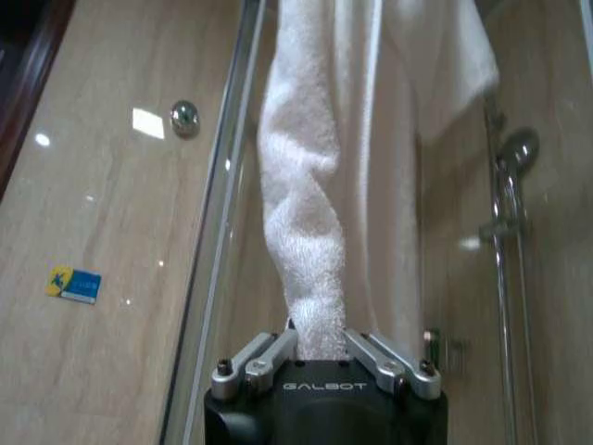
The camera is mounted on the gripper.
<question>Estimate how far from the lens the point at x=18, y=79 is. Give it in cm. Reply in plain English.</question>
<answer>Roughly 87.9 cm from the viewpoint.</answer>
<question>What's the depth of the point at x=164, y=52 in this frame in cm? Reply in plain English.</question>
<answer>Close to 104.8 cm.</answer>
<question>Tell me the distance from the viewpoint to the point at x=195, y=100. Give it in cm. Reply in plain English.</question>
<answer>I'd estimate 105.0 cm.</answer>
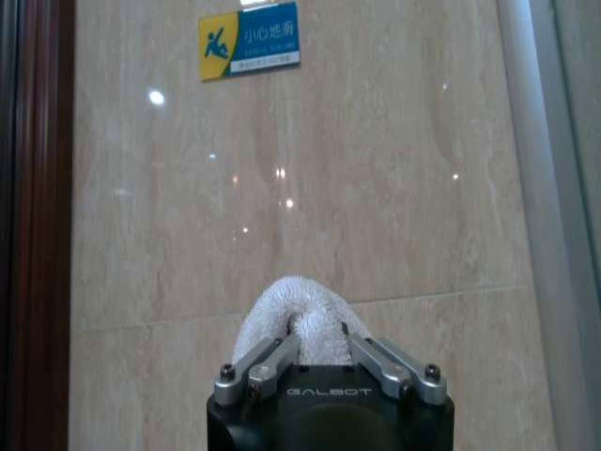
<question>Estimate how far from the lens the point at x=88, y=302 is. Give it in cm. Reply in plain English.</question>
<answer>Roughly 34.4 cm from the viewpoint.</answer>
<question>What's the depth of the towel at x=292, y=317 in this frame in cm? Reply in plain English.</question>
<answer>Close to 17.0 cm.</answer>
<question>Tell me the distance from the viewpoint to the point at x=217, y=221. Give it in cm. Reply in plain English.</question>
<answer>I'd estimate 34.3 cm.</answer>
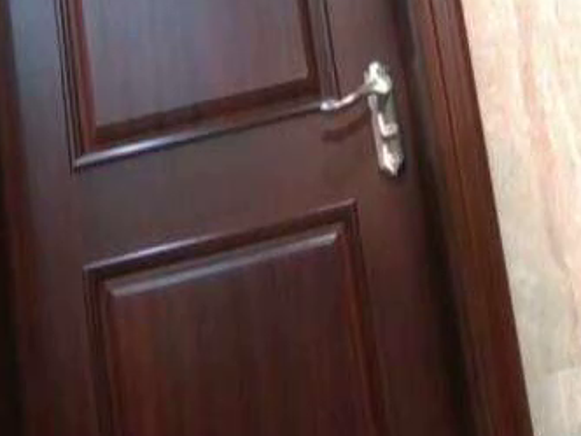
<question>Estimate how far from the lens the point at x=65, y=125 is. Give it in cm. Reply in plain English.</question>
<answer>Roughly 98.4 cm from the viewpoint.</answer>
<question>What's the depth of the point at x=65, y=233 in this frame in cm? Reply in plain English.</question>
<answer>Close to 95.3 cm.</answer>
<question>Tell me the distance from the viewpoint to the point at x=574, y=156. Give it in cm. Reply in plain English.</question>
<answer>I'd estimate 81.4 cm.</answer>
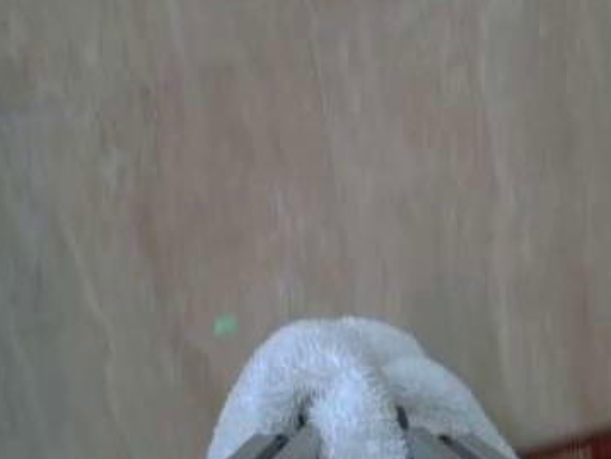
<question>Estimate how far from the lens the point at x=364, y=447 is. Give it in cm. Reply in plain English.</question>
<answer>Roughly 15.6 cm from the viewpoint.</answer>
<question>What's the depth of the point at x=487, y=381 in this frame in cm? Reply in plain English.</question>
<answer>Close to 29.2 cm.</answer>
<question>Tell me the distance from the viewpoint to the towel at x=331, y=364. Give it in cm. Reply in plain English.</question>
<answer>I'd estimate 16.6 cm.</answer>
